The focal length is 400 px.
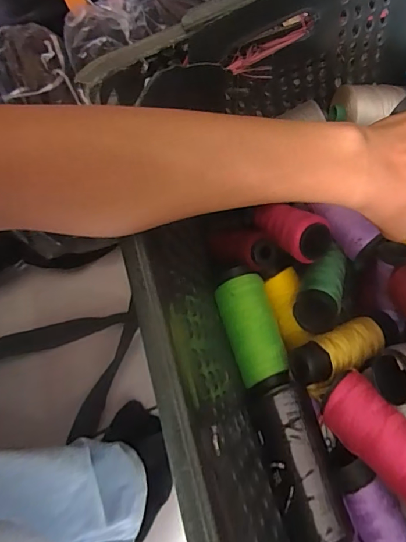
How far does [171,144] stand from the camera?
0.699 feet

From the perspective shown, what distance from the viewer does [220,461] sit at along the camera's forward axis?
276 millimetres

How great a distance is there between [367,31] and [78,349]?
52.2 centimetres

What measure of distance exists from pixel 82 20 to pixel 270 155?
0.517 m

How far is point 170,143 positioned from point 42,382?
1.520 feet

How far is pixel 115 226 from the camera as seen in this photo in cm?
23.6

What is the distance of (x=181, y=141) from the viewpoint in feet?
0.703

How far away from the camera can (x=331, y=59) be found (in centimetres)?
36.3

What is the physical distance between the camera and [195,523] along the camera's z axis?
0.776 feet

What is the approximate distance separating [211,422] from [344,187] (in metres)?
0.159

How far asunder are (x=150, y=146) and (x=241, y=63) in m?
0.156

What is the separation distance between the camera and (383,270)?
0.423m

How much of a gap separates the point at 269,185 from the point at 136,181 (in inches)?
2.94

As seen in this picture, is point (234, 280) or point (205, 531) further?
point (234, 280)

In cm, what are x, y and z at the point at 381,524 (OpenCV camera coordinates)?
(14.4, 18.0, 36.7)

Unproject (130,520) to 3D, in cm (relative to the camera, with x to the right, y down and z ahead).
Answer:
(-5.9, 22.0, 51.4)

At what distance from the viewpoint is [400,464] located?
1.069 ft

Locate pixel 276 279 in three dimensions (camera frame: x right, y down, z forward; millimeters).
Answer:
(84, 1, 462)

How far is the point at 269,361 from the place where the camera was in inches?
16.40
